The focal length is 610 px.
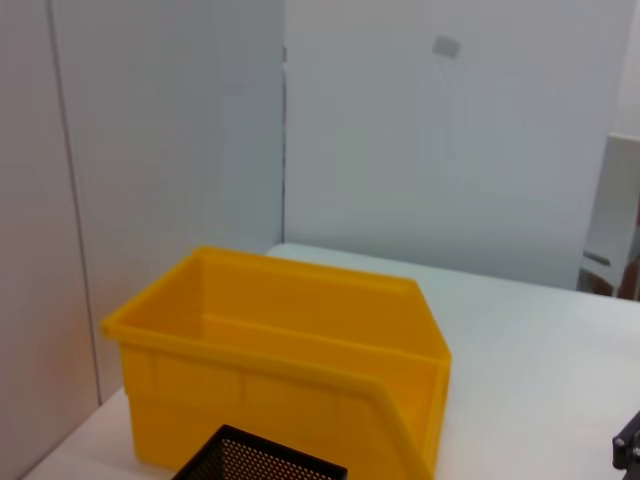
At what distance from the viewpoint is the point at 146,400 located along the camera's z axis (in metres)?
0.414

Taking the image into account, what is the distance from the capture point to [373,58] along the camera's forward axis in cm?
75.3

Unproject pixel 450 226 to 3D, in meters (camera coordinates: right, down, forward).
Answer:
(0.184, -0.022, 0.819)

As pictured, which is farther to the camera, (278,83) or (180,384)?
(278,83)

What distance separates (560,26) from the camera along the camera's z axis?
0.700m

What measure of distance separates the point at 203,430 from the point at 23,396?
12.7cm

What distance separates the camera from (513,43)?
0.716 metres

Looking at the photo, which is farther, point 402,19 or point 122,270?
point 402,19

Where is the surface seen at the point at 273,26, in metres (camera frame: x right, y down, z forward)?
(-0.047, -0.255, 0.720)

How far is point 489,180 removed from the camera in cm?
78.4

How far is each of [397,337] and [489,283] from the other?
300 mm

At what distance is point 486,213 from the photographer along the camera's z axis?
0.803 metres

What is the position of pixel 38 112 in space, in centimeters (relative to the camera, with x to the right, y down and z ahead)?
(-17.5, -8.3, 39.1)

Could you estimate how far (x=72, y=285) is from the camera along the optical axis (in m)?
0.448

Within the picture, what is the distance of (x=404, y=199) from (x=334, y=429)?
48.8 cm

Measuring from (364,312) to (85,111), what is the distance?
25.4 centimetres

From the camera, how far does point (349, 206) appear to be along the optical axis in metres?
0.836

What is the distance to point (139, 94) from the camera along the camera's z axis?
489mm

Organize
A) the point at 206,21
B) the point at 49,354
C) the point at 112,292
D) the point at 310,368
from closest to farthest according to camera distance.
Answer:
1. the point at 310,368
2. the point at 49,354
3. the point at 112,292
4. the point at 206,21

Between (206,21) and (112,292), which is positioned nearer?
(112,292)

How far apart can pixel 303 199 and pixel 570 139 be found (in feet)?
1.137

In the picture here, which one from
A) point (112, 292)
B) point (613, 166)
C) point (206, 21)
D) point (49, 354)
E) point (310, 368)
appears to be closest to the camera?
point (310, 368)

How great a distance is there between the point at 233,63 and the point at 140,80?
0.169 metres
